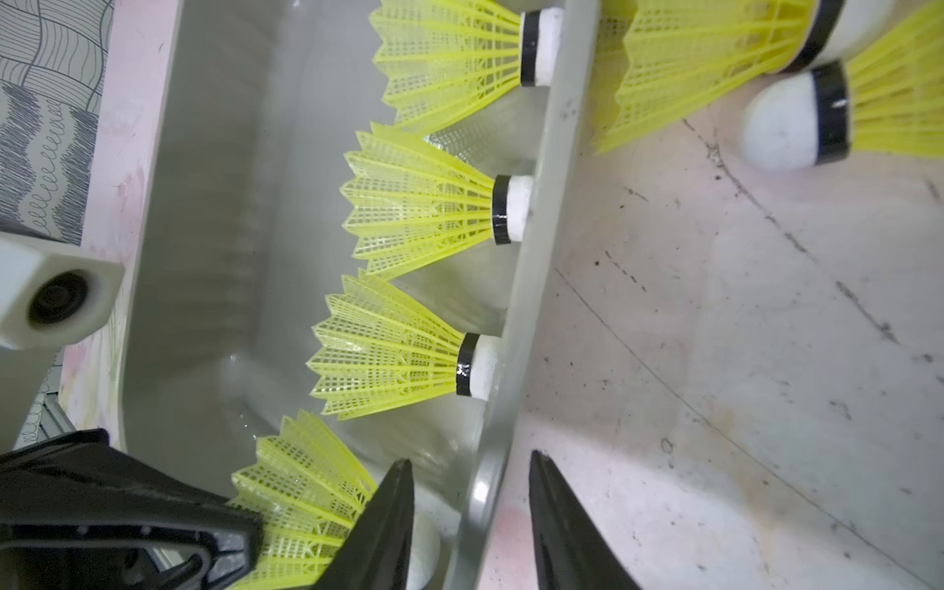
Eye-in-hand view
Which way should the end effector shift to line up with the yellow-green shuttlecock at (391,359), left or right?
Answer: left
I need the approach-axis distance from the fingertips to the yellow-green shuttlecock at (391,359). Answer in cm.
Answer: 4.3 cm or so.
